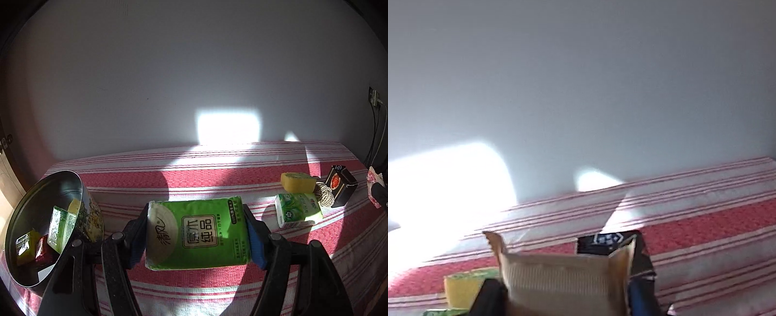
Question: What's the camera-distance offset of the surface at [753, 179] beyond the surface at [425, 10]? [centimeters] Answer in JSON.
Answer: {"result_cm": 6.1}

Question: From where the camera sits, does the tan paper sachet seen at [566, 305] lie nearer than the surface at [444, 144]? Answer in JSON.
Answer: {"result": true}

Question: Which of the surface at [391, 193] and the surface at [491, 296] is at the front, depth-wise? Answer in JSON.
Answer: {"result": "surface at [491, 296]"}

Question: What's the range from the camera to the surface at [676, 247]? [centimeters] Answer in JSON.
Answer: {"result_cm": 30.5}

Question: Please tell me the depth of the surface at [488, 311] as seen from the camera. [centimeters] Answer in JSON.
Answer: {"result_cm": 8.7}

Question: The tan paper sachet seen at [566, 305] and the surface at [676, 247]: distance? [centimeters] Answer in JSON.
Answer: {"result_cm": 22.8}

